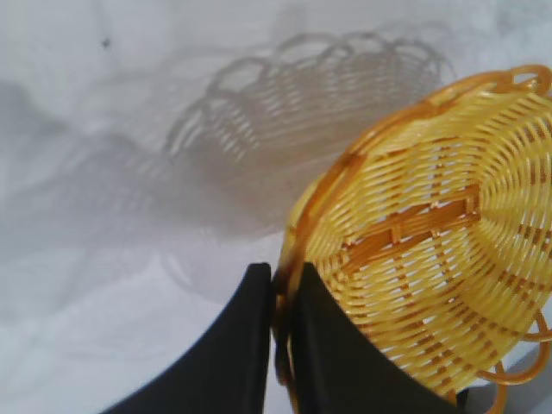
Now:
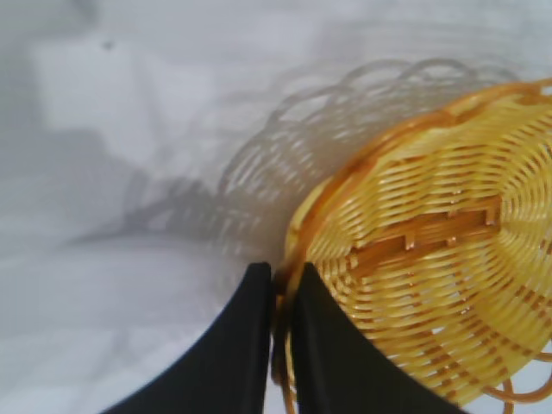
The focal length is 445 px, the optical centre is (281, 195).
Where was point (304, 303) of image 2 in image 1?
on the gripper
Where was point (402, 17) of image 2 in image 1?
out of view
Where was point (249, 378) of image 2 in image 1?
on the gripper
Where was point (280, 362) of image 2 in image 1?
on the gripper
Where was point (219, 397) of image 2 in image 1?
on the gripper
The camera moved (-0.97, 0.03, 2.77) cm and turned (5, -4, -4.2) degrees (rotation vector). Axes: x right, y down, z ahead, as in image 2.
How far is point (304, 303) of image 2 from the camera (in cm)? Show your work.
Same point in image 1: it moves with the camera, so can't triangulate
Depth: about 9.6 cm
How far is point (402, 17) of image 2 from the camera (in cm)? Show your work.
Same point in image 1: out of view, so can't triangulate
Depth: about 15.2 cm
